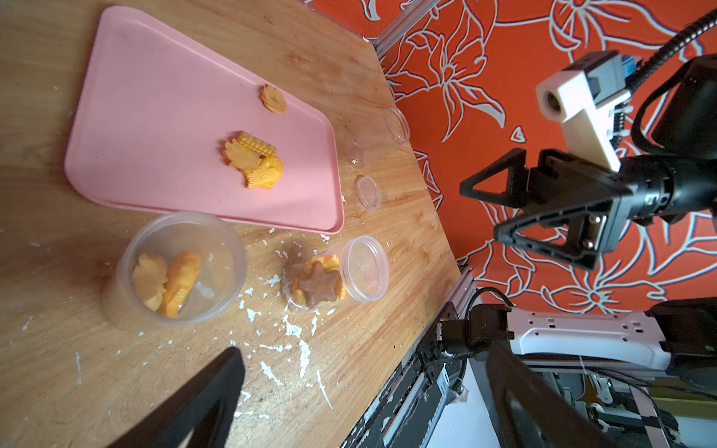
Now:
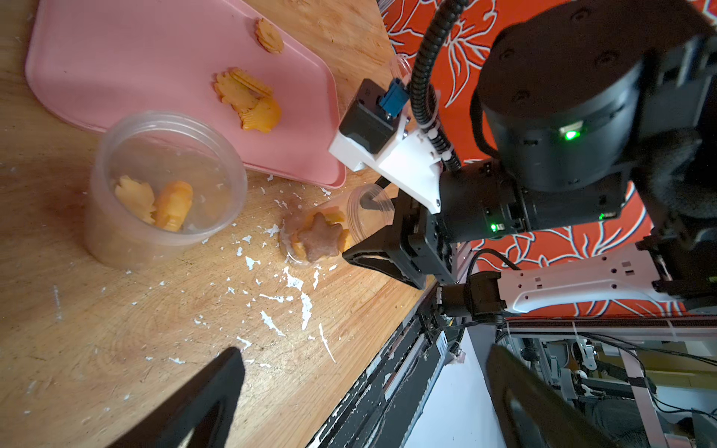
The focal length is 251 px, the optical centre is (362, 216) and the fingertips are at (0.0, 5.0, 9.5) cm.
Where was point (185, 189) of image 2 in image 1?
[193, 259]
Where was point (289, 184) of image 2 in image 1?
[290, 234]
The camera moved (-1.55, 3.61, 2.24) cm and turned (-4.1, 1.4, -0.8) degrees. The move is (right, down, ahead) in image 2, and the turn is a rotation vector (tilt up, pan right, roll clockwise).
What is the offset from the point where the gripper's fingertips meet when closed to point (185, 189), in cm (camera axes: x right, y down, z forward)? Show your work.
In image 1: (193, 259)
Lens distortion: small, but non-square pixels can throw off triangulation
Depth ≈ 18.6 cm
Right of the camera = (x − centre x) × depth ÷ focal length = (185 − 362) × 18.6 ÷ 251 = -13.1 cm
Down from the camera = (y − centre y) × depth ÷ focal length = (189 − 216) × 18.6 ÷ 251 = -2.0 cm
Offset = (right, down, depth) − fingertips = (-13.1, -2.0, 18.6) − (0.0, 5.0, 9.5) = (-13.1, -7.0, 9.1) cm
Would the fingertips close on that exact spot? no
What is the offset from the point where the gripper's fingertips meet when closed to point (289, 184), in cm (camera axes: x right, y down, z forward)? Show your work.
In image 1: (290, 234)
Lens distortion: small, but non-square pixels can throw off triangulation
Depth ≈ 32.8 cm
Right of the camera ≈ -9.5 cm
Down from the camera ≈ -4.0 cm
Offset = (right, down, depth) − fingertips = (-9.5, -4.0, 32.8) − (0.0, 5.0, 9.5) = (-9.5, -9.0, 23.3) cm
Would the fingertips close on that exact spot? no
